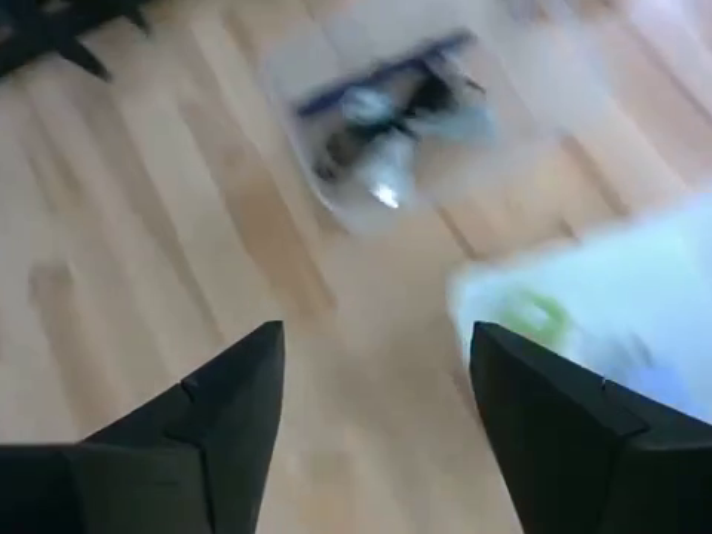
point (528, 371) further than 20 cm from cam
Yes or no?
no

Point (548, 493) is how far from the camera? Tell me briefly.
Somewhere near 7.8 cm.

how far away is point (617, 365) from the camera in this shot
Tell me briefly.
The camera is 32.3 cm from point (617, 365).

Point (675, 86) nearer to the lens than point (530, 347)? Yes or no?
no

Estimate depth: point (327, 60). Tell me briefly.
39.1 cm, roughly.

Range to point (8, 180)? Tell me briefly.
It's roughly 38.5 cm from the lens.

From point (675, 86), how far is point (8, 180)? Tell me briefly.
Just about 53.5 cm.

